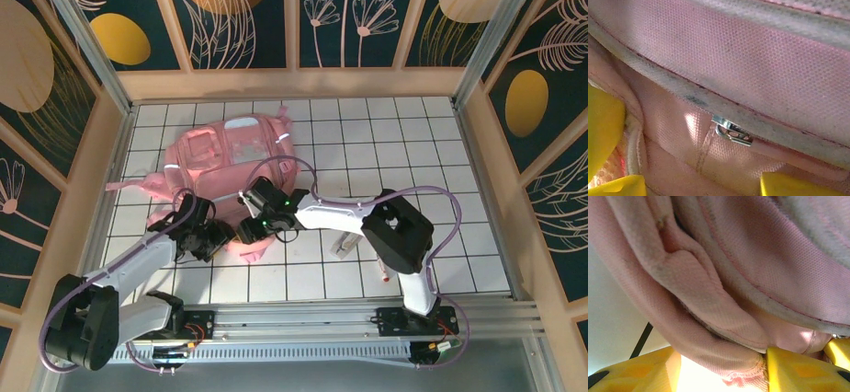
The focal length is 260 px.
Measured at the fingertips, my distance to the backpack at [748, 29] is 57 millimetres.
